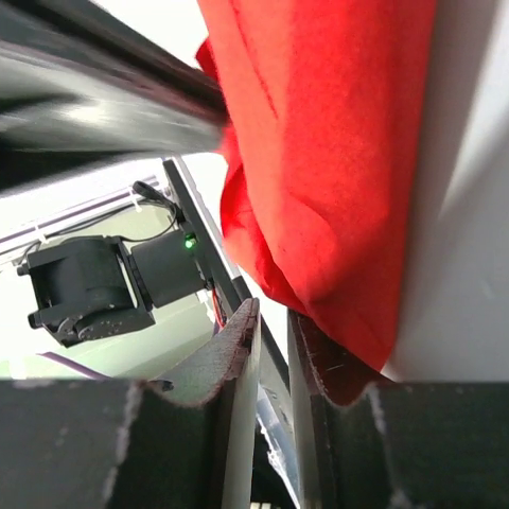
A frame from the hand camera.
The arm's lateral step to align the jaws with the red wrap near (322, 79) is 8 mm to the right.
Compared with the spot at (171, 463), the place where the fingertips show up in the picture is higher.
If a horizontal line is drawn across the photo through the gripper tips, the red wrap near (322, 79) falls above it.
